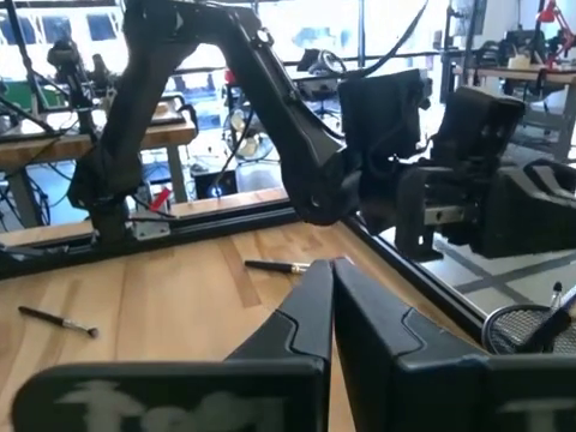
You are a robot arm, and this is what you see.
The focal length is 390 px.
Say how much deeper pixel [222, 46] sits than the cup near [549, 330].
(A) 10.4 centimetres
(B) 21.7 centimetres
(A) 10.4 centimetres
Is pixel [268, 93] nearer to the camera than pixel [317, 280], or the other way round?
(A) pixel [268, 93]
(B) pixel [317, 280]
(B) pixel [317, 280]
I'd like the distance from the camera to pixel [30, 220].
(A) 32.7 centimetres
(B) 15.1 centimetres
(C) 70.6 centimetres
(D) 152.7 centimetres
(D) 152.7 centimetres
